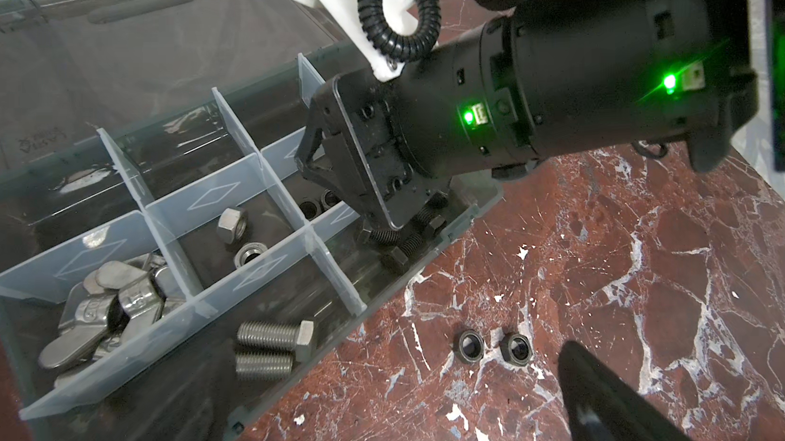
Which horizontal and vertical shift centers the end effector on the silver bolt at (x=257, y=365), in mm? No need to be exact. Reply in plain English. 88 mm to the left and 101 mm down to line up with the silver bolt at (x=257, y=365).
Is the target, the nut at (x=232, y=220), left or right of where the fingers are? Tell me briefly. Left, as far as I can tell.
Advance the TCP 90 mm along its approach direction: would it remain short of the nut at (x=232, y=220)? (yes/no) yes
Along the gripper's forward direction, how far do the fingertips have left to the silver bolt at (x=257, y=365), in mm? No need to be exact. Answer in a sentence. It's 71 mm.
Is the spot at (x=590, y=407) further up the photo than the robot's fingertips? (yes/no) No.
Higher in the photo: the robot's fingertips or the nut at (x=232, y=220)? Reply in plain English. The nut at (x=232, y=220) is higher in the photo.
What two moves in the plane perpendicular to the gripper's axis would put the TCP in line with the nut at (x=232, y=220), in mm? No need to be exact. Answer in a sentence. The alignment correction needed for the nut at (x=232, y=220) in the gripper frame is 118 mm to the left and 40 mm down.
